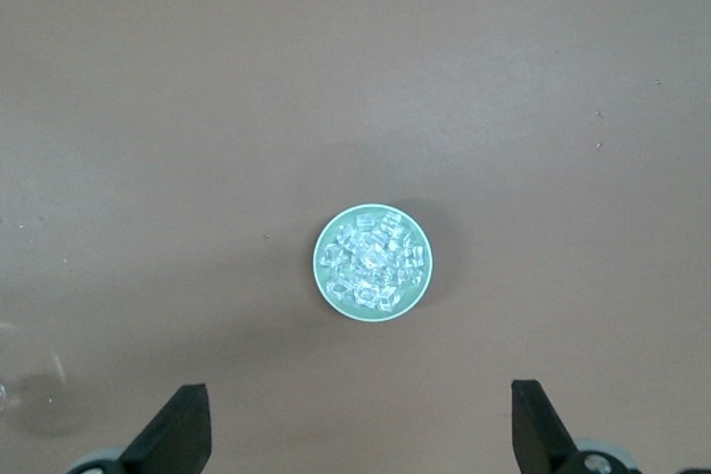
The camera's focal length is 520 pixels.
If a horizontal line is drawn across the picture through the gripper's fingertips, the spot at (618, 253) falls above it.
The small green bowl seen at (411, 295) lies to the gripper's right.
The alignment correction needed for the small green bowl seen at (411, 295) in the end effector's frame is 1 inch right and 4 inches down.
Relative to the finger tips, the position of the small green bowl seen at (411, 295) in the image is higher.
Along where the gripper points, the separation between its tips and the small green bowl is 16 inches.
